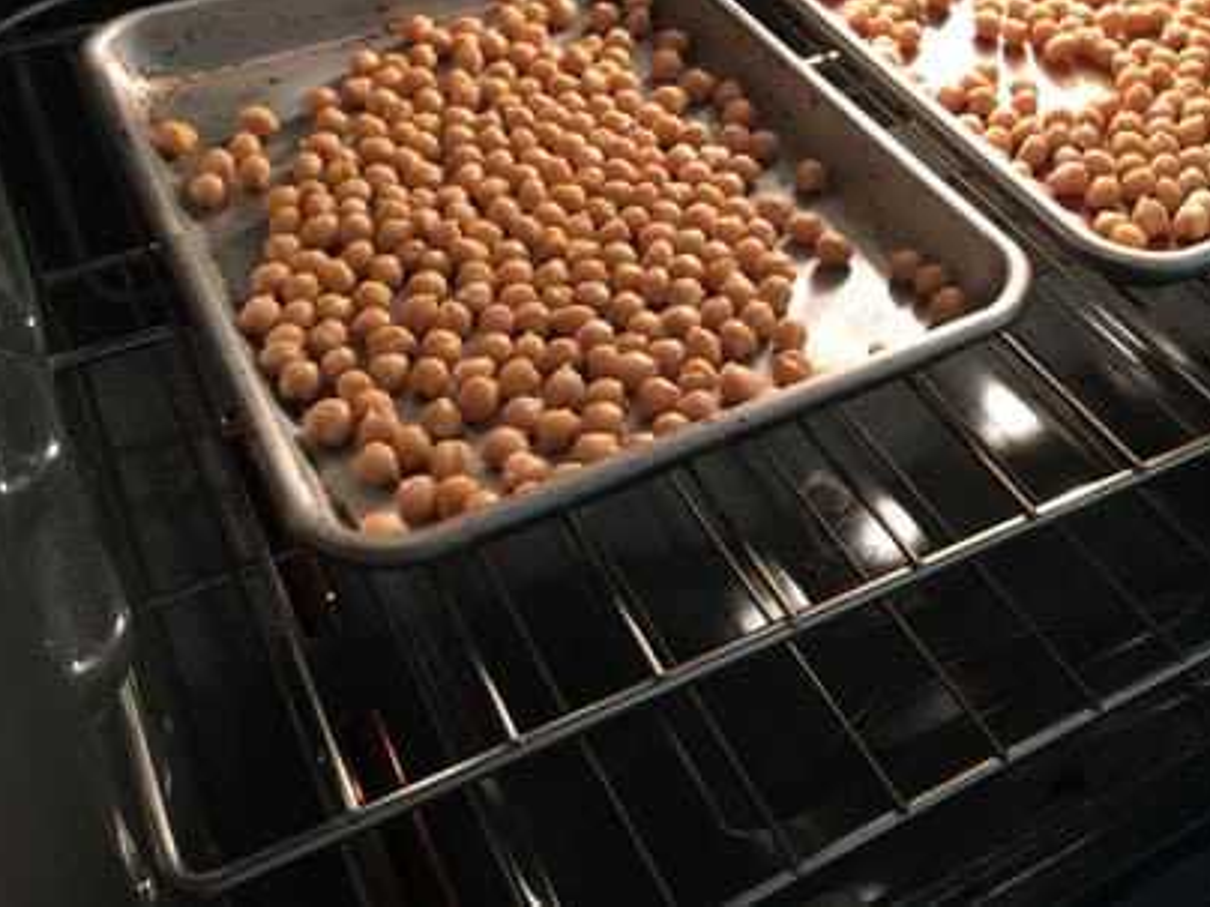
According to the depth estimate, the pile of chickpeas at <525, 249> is 690 mm from the camera.
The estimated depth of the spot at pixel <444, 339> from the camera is 652 mm.
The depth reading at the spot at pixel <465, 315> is 662 mm.
